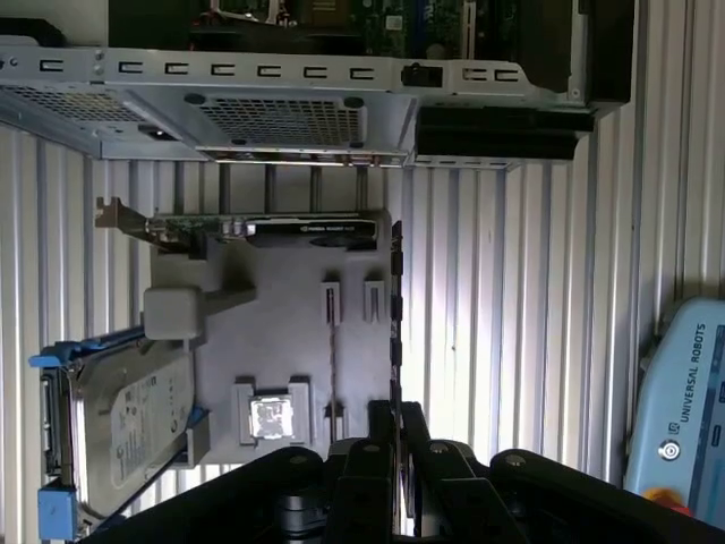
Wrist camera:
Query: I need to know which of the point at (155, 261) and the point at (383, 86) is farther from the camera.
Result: point at (155, 261)
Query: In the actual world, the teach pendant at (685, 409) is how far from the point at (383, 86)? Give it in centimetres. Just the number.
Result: 34.7
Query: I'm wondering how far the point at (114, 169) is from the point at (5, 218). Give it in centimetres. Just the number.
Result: 10.5
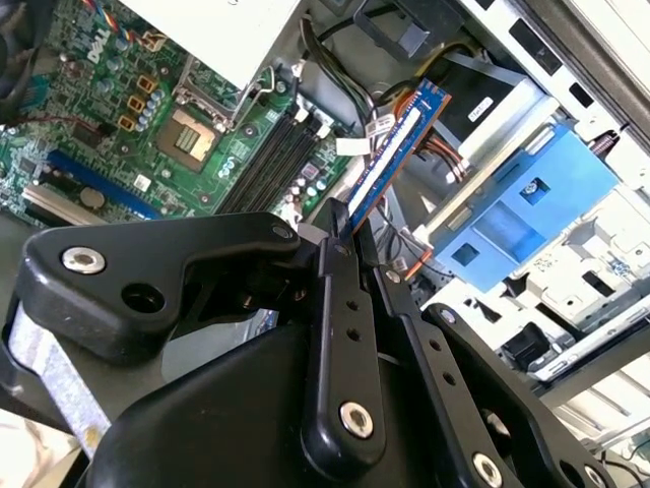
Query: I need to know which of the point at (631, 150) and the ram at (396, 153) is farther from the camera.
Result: point at (631, 150)
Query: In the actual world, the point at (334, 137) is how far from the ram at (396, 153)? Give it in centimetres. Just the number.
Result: 20.0
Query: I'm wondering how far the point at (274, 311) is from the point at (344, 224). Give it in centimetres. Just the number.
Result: 4.3
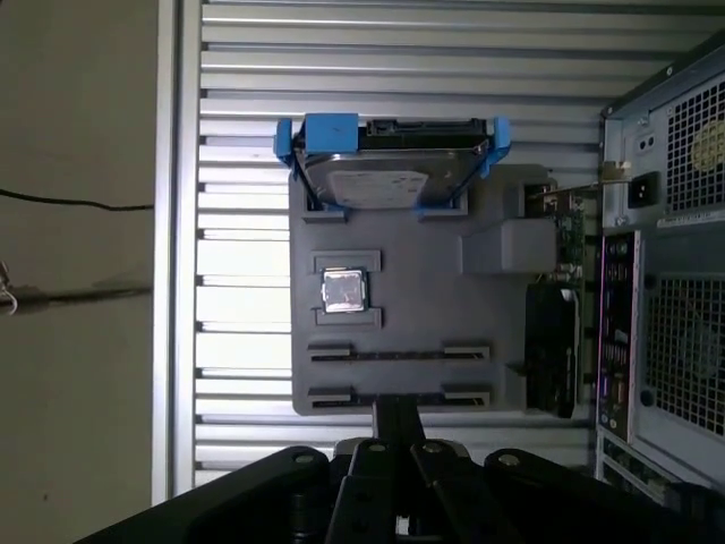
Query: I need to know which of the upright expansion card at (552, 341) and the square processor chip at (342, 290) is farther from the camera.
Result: square processor chip
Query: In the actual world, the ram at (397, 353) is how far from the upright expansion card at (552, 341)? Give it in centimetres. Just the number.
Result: 12.2
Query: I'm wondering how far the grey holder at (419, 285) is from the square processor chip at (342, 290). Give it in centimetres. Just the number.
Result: 6.4
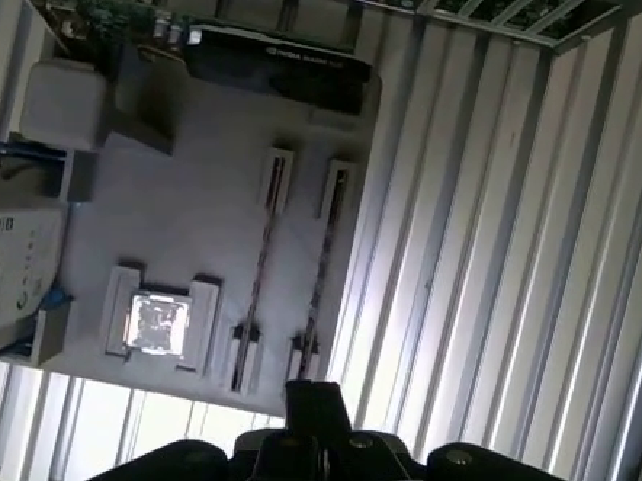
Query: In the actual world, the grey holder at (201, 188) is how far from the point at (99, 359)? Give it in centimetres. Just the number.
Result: 12.1
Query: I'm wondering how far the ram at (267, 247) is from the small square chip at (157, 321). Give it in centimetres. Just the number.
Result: 7.8
